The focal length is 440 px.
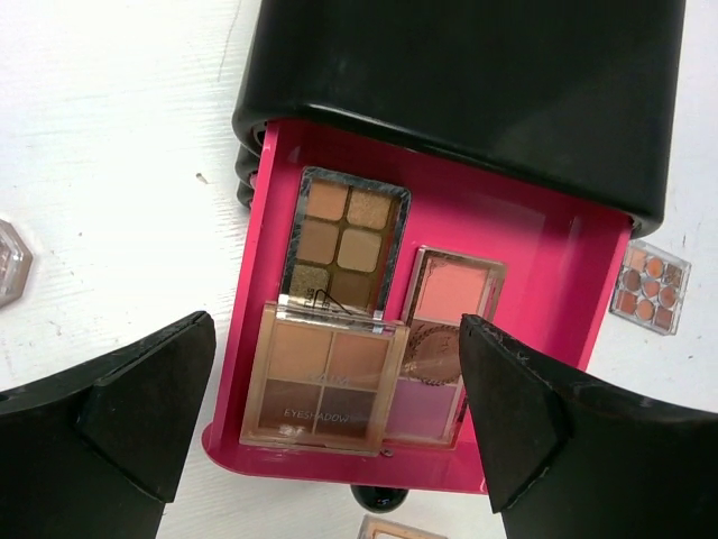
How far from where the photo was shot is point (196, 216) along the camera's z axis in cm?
31.5

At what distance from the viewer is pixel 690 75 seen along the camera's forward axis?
17.20 inches

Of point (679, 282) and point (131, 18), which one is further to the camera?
point (679, 282)

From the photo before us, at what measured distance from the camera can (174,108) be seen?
1.038 ft

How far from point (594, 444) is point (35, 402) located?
9.0 cm

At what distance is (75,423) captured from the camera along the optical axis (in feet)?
0.249

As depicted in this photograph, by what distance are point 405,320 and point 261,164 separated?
0.332 ft

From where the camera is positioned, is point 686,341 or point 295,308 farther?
point 686,341

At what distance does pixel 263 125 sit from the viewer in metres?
0.168

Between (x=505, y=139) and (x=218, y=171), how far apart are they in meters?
0.220

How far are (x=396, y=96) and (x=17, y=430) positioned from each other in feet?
0.468

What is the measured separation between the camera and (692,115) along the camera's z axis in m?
0.433

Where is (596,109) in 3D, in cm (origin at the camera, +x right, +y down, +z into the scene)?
(10.0, -6.7, 17.7)

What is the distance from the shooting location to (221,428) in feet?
0.623

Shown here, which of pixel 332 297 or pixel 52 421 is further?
pixel 332 297

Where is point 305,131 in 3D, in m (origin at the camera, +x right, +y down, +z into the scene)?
(-0.018, -0.058, 0.180)

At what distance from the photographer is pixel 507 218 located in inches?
8.64

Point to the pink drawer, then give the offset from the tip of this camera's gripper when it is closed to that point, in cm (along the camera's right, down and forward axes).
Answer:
(550, 259), offset (10.9, -2.4, 7.9)
